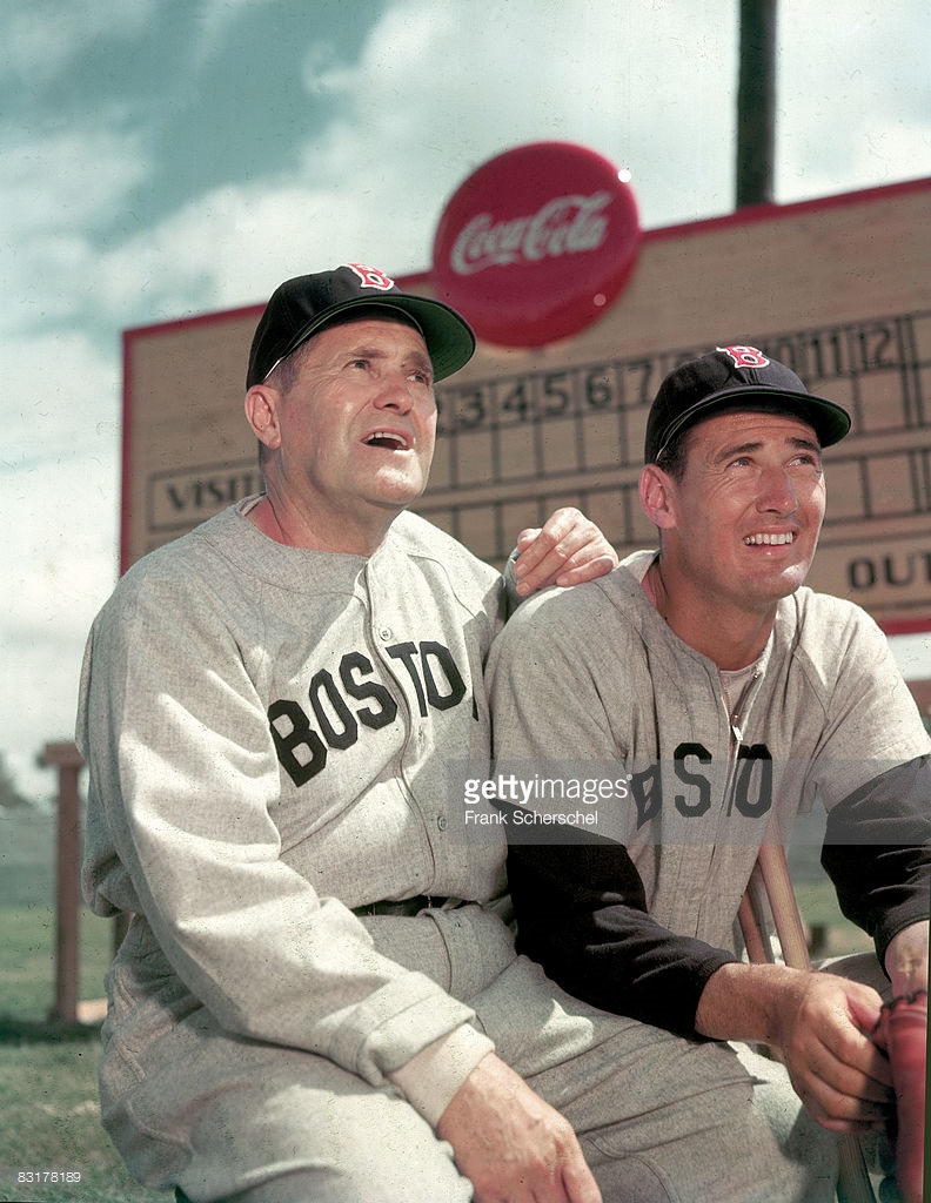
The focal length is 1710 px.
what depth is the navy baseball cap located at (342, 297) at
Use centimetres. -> 178.9 cm
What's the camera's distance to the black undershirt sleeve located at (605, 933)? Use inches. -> 65.6 in
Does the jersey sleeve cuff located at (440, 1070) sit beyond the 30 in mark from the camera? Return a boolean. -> true
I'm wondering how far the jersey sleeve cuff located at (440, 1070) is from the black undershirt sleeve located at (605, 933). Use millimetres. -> 228 mm
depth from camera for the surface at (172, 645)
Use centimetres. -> 165.8 cm
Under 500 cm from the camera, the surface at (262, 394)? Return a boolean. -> true
